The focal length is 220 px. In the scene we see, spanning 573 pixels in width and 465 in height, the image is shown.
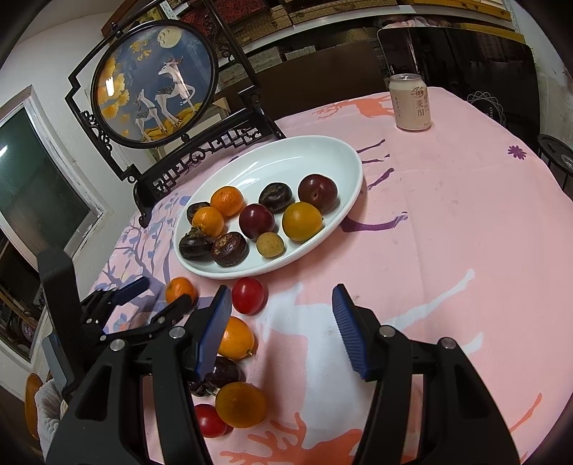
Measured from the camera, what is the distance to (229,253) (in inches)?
8.53

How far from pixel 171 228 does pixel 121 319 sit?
18.9cm

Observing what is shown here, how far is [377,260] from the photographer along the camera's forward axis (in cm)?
17.3

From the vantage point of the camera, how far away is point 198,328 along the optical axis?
8.0cm

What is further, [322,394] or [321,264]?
[321,264]

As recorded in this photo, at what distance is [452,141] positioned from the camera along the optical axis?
0.741 feet

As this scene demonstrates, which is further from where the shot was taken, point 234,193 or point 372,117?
point 372,117

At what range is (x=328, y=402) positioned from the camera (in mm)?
114

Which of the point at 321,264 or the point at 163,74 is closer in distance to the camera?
the point at 321,264

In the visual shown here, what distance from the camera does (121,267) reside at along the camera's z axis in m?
0.379

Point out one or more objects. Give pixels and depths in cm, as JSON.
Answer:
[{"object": "red tomato", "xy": [248, 295], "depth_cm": 17.8}, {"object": "plate", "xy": [322, 154], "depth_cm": 29.0}, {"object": "small orange", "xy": [180, 289], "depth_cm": 21.4}, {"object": "framed deer screen", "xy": [154, 86], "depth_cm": 32.8}]

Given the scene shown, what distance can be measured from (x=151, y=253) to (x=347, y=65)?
1069 mm

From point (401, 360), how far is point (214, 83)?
50.7cm

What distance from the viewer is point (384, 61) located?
0.700 meters

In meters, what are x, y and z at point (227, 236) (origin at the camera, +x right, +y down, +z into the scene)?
(-0.060, 0.003, 0.230)

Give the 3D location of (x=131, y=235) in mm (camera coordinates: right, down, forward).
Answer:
(-379, 4, 455)

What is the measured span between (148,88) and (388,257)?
521 millimetres

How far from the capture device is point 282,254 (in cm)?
21.3
